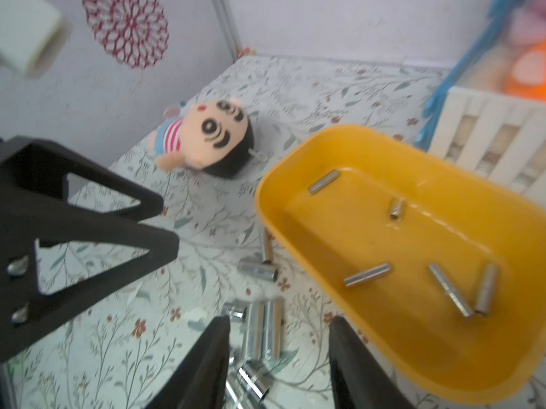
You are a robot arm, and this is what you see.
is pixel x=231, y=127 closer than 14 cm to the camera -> no
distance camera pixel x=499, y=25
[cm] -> roughly 25.6 cm
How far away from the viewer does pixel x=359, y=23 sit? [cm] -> roughly 47.4 cm
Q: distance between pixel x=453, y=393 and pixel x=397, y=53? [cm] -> roughly 54.3 cm
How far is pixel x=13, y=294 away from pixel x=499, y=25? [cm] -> roughly 46.3 cm
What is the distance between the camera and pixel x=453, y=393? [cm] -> roughly 13.3 cm
